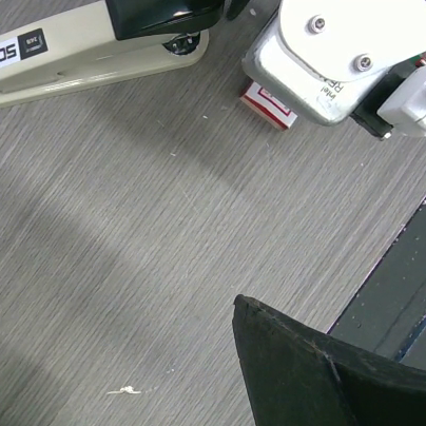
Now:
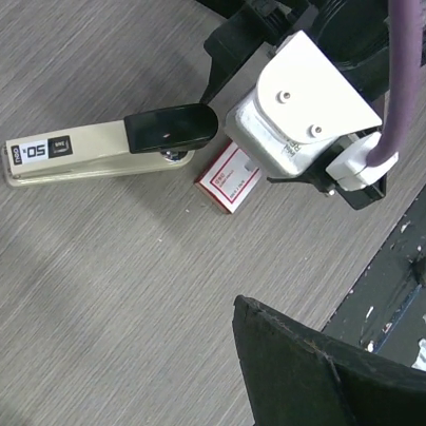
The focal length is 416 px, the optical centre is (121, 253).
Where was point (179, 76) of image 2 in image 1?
out of view
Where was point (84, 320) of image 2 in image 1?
[91, 253]
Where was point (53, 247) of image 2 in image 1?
[47, 172]
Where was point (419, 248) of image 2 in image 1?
out of view
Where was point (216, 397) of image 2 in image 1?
hidden
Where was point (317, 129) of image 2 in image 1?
moved
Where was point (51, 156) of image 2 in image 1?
[23, 57]
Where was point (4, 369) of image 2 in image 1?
[7, 311]
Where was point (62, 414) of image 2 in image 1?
[76, 359]
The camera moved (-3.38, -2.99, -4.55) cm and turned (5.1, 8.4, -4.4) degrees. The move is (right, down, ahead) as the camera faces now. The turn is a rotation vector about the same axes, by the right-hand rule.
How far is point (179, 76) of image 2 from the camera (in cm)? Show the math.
Match in image 1: out of view, so can't triangulate
Depth ≈ 34.3 cm
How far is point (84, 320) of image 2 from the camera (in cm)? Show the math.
Match in image 1: (91, 253)
Lens distortion: small
With the camera's turn undone = (91, 253) rotated by (-5.1, -8.4, 4.4) degrees = (27, 286)
Shift in x = 27 − 84 = -57 px
Pixels from centre = 27 − 121 = -94 px
Depth = (focal length × move right − pixels from centre × move ahead) ÷ shift = (416 × (-3.38) − (-94) × (-4.55)) ÷ (-57) = (-1406.08 − 427.7) ÷ (-57) = -1833.78 ÷ (-57) = 32.2 cm
